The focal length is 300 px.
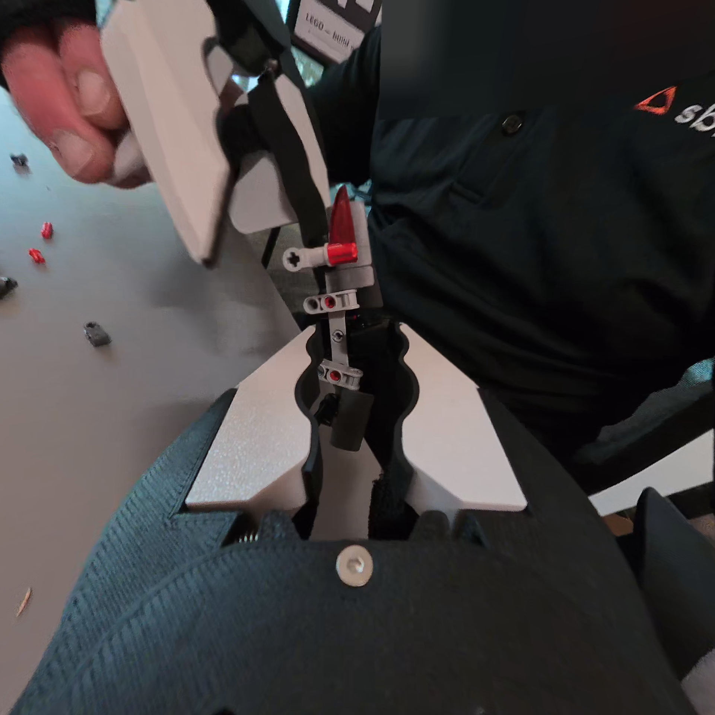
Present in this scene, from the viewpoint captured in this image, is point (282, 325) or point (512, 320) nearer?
point (512, 320)

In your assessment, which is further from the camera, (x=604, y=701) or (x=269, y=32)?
(x=269, y=32)

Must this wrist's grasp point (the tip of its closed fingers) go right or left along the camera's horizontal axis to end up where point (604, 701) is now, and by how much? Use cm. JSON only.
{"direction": "right", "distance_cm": 3.0}

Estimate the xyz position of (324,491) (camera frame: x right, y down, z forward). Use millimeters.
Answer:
(-22, 88, 198)

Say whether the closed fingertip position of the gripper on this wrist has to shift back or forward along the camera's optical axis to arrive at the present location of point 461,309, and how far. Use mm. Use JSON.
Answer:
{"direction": "forward", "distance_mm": 97}

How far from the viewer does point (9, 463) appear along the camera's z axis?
5.37 inches

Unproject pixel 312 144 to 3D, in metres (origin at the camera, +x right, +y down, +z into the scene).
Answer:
(-0.022, -0.105, 0.147)

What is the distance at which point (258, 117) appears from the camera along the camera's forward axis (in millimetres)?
135

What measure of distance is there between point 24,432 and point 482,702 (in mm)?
207

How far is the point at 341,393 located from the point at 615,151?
0.231 metres

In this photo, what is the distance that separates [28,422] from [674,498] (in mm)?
2105

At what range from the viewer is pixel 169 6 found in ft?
0.285

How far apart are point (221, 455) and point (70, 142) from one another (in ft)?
0.422

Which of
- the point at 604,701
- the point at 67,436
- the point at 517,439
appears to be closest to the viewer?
the point at 604,701

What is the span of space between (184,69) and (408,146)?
0.792 feet

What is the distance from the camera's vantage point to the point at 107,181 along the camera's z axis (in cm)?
11.5

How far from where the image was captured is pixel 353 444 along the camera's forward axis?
0.468ft

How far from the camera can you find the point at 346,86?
0.321 meters

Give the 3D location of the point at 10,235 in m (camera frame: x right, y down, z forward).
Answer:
(-0.243, -0.086, 0.210)

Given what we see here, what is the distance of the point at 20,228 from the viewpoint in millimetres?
218

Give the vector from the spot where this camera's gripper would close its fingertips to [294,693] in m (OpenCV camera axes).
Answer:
(-0.008, 0.057, -0.114)

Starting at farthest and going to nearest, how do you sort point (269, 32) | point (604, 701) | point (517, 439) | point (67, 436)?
1. point (67, 436)
2. point (269, 32)
3. point (517, 439)
4. point (604, 701)

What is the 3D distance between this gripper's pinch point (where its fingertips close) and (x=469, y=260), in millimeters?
146

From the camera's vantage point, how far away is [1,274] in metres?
0.190

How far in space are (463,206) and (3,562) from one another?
0.327m

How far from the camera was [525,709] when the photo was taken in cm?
3.6

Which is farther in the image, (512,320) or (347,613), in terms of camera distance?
(512,320)
